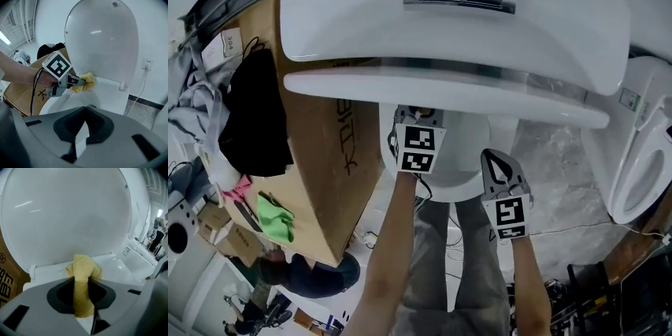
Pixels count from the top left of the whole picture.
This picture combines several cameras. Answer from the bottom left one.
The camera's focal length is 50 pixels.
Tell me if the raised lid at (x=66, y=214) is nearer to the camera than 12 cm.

Yes.

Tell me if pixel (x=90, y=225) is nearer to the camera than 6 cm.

No.

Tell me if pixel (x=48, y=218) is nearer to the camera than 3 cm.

No.

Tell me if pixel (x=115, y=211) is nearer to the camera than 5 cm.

No.

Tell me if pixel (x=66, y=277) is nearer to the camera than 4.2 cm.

No.

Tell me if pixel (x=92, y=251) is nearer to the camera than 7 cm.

No.

